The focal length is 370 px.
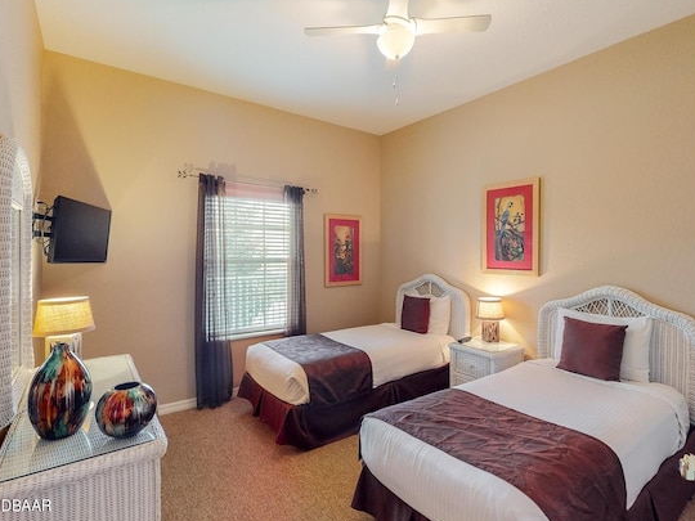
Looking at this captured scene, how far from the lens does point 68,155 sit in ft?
10.2

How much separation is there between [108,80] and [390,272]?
3503 mm

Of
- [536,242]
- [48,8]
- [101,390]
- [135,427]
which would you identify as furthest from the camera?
[536,242]

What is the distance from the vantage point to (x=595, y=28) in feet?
8.25

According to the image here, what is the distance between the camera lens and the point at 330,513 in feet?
7.10

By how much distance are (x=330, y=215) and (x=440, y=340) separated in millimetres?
1948

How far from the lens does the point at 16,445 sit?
141 centimetres

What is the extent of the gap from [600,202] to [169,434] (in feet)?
13.0

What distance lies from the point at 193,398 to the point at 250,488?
60.3 inches

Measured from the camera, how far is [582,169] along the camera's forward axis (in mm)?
2923

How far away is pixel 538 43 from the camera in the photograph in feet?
8.84

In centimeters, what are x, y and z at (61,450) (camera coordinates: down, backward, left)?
(68, -138, 102)

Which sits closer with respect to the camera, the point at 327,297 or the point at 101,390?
the point at 101,390

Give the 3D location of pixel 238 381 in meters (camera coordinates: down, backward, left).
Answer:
(1.26, -3.92, 1.13)

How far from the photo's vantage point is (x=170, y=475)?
2568 millimetres

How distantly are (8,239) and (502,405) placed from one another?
96.1 inches

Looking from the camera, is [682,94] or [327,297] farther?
[327,297]

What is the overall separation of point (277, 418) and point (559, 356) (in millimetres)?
2256

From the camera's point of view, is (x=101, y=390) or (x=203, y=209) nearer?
(x=101, y=390)

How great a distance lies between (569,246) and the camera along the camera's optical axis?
3.00m

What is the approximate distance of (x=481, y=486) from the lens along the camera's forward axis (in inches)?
56.3

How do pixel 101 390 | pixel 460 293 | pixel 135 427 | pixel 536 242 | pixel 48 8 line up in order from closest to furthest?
pixel 135 427, pixel 101 390, pixel 48 8, pixel 536 242, pixel 460 293

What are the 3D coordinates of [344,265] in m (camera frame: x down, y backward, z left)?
(0.06, -4.64, 0.03)
